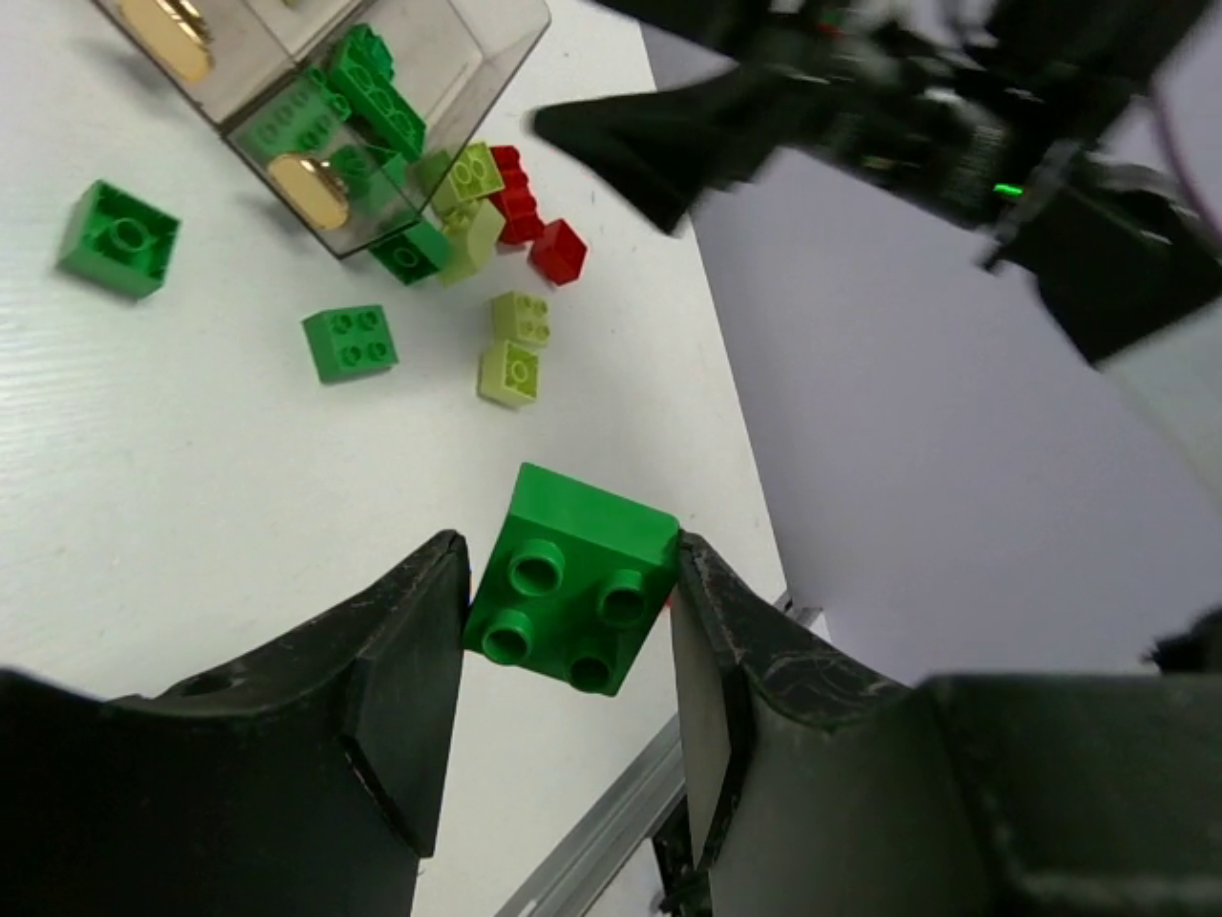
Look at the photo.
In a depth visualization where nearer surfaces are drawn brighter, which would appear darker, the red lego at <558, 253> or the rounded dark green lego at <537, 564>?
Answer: the red lego
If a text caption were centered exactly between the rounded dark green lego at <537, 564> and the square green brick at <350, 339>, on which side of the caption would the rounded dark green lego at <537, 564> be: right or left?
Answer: right
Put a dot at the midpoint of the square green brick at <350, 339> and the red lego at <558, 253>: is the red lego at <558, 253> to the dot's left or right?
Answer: right
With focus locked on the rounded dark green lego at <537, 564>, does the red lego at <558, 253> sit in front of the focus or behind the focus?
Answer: behind the focus
